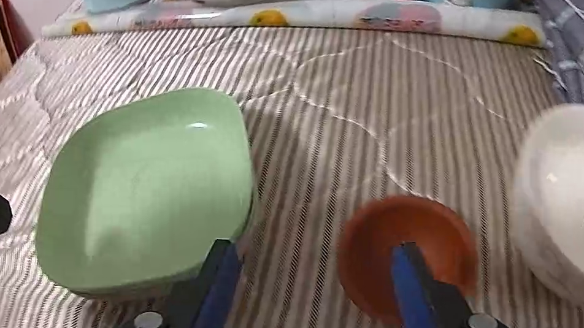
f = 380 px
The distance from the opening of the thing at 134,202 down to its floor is 3.3 centimetres.
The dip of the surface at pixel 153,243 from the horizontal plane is 1°.
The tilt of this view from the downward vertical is 38°.
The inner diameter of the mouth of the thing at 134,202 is 14.2 centimetres.
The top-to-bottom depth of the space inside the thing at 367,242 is 1.9 centimetres.
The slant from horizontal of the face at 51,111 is 0°.
